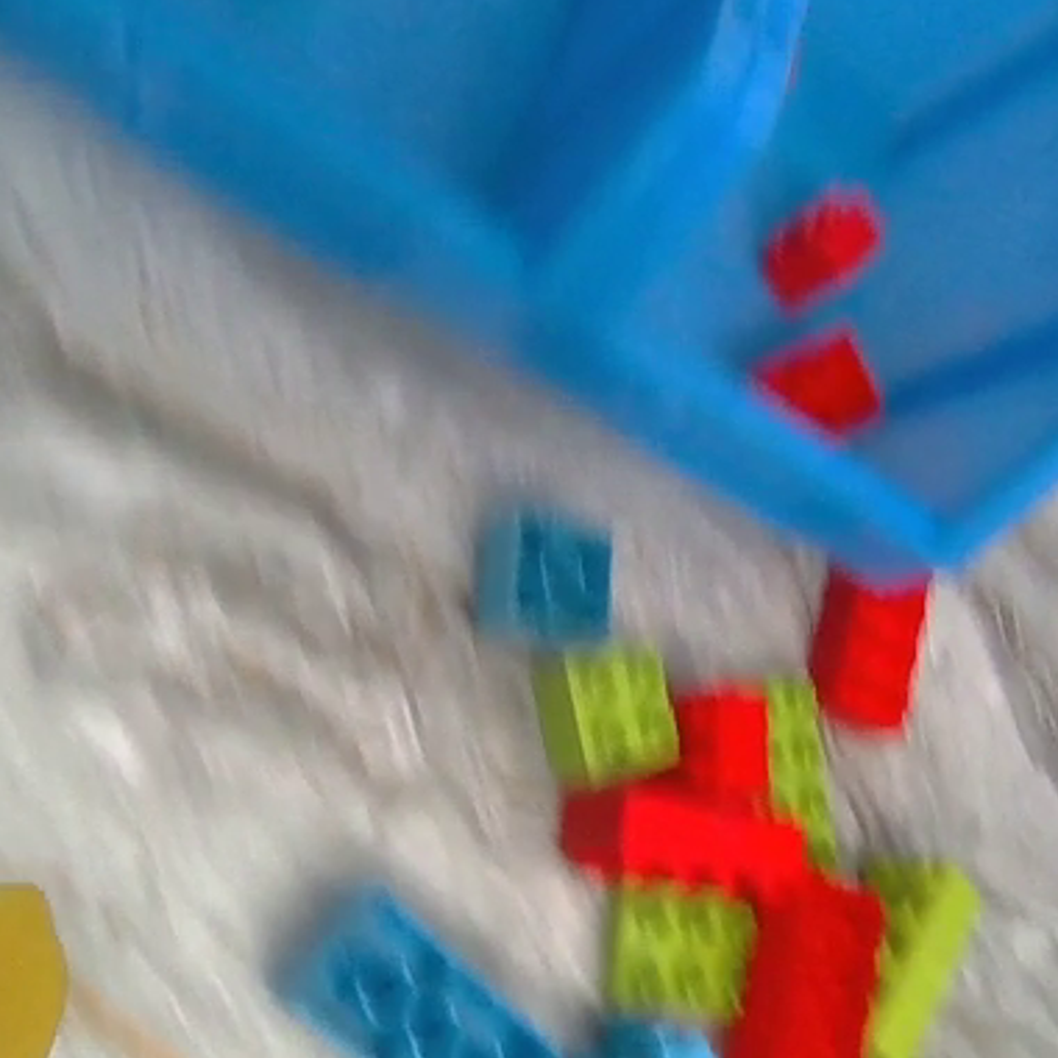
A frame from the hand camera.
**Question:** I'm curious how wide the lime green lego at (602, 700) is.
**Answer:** roughly 3.6 centimeters

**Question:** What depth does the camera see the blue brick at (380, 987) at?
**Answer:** roughly 24.6 centimeters

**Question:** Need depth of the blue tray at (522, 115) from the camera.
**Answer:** roughly 34.8 centimeters

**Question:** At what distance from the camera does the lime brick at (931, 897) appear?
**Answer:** roughly 33.4 centimeters

